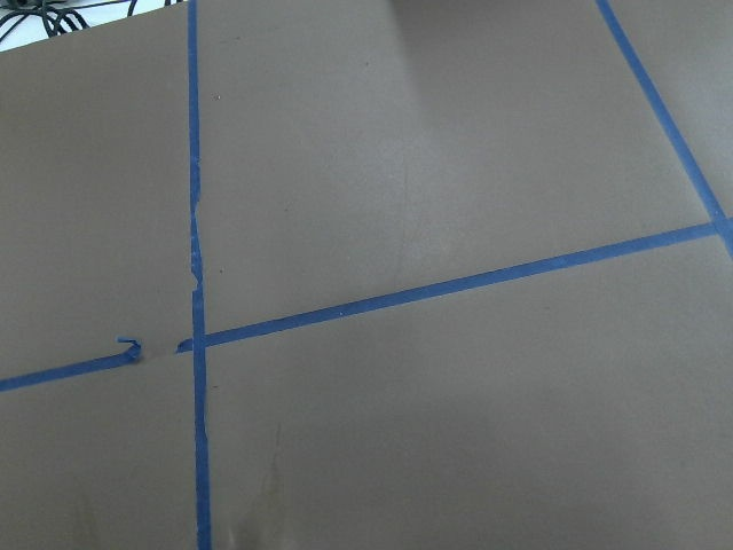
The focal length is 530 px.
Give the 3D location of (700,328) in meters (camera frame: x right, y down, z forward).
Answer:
(0.226, 0.038, 0.359)

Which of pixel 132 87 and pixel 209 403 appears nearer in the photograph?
pixel 209 403

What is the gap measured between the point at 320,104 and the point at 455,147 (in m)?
0.135

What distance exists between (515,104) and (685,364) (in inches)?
9.75

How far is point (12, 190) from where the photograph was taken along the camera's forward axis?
50.7 cm

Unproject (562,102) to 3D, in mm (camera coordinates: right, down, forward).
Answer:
(167, -146, 453)

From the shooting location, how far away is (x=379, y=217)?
0.434 metres

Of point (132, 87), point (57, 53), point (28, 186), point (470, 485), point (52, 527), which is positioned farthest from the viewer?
point (57, 53)

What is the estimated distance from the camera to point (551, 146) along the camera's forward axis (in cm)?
43.7

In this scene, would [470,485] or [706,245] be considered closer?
[470,485]

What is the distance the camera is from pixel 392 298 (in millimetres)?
403

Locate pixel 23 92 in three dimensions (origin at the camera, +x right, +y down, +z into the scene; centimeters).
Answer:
(-36.7, -19.3, 56.2)

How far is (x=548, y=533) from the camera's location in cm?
32.3

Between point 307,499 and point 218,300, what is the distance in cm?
16.7

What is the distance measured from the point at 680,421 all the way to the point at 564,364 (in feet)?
0.253

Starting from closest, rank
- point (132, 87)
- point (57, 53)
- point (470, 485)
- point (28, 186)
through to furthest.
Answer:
1. point (470, 485)
2. point (28, 186)
3. point (132, 87)
4. point (57, 53)

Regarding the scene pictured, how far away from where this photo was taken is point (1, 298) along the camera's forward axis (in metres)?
0.457

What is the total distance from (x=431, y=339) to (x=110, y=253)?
287 millimetres

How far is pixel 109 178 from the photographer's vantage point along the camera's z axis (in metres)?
0.495

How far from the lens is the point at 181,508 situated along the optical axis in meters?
0.362

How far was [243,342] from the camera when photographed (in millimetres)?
406

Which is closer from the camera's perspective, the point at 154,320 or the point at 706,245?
the point at 706,245

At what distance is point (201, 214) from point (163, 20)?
26.2cm
